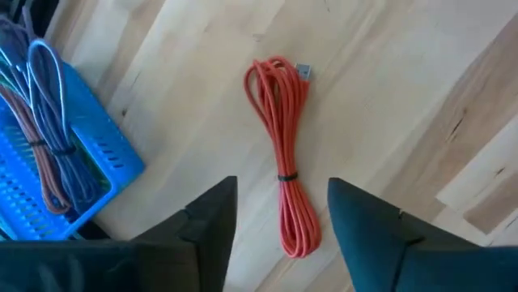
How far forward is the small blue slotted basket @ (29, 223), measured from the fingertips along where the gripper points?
10.3 cm forward.
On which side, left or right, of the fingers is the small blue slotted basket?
Pretty sure it's left.
